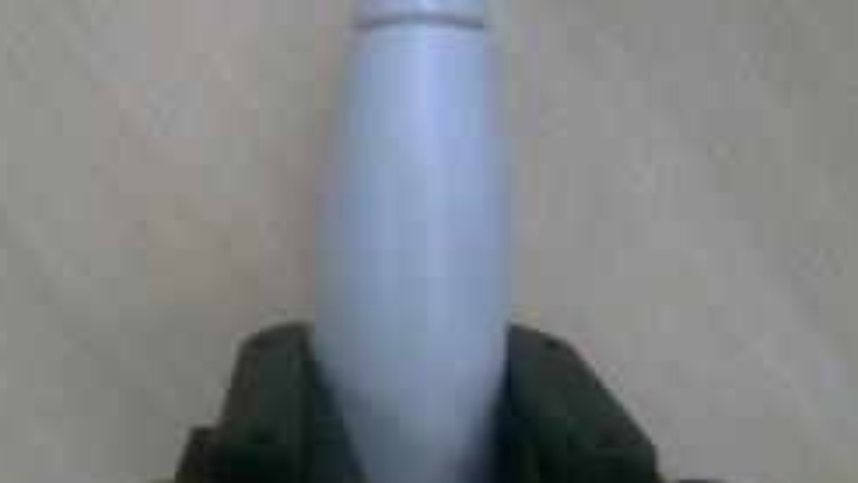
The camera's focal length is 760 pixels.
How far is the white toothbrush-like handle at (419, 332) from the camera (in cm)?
8.7
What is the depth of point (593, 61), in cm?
12.7
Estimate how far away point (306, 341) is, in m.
0.095
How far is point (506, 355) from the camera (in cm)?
8.9
